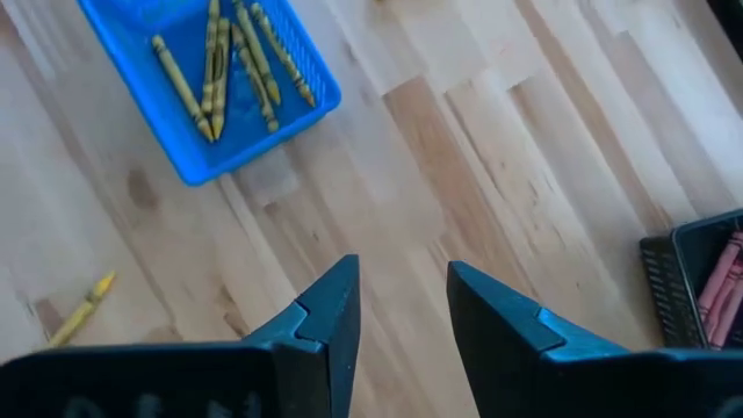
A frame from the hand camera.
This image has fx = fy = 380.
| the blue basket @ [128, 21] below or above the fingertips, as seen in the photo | Above. |
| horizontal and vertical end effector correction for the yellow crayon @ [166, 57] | Left by 0.171 m, then up by 0.064 m. |
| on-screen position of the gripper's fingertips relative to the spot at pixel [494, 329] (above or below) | Above. |
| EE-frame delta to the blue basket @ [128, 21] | Left by 0.191 m, then up by 0.088 m, then forward by 0.203 m. |
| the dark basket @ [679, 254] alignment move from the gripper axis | Right by 0.190 m, then down by 0.060 m. |
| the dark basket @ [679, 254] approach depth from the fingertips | 0.126 m. |
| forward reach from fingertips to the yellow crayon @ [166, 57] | 0.210 m. |
